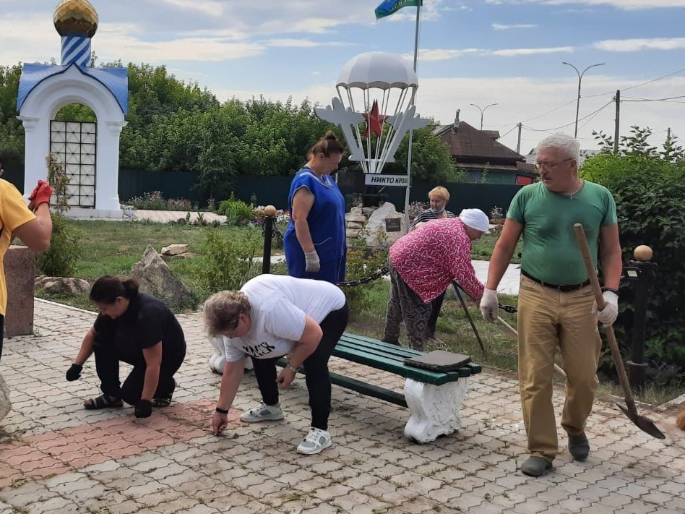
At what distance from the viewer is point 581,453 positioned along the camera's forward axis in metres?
4.78

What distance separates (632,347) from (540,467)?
230cm

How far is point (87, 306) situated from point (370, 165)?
35.8 ft

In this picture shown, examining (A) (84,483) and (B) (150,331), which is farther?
(B) (150,331)

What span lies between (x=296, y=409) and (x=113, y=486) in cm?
167

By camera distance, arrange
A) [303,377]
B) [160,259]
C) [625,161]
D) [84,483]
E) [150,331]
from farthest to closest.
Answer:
[160,259], [625,161], [303,377], [150,331], [84,483]

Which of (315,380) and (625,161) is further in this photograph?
(625,161)

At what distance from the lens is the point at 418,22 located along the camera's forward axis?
17170mm

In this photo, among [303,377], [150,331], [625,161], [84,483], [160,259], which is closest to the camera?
[84,483]

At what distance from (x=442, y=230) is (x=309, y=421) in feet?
6.24

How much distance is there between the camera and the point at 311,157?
5.76m

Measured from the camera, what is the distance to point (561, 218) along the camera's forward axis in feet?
14.6

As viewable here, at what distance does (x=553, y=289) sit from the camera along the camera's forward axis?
177 inches

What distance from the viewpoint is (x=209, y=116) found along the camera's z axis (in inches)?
1332

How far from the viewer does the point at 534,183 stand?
475 centimetres

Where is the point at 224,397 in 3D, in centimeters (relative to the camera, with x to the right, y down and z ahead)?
(-66, 78, 461)

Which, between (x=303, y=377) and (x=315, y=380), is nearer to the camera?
(x=315, y=380)

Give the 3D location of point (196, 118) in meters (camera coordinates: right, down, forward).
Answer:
(-6.05, -5.75, 33.91)

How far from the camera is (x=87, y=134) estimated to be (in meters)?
23.0

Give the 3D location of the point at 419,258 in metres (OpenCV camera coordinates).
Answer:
(0.57, 0.01, 6.38)

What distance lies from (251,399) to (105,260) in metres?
8.09

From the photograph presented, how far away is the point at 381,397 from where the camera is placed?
520 cm

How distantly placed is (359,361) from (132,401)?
1449 mm
